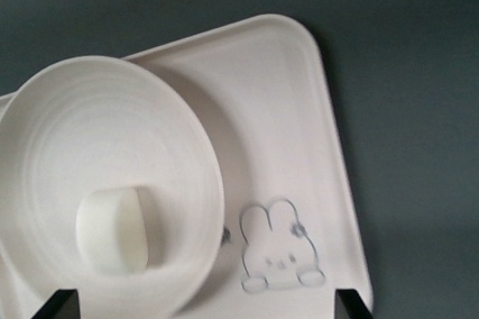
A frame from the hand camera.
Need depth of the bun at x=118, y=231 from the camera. 30.4 cm
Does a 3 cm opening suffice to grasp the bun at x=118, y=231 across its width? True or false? false
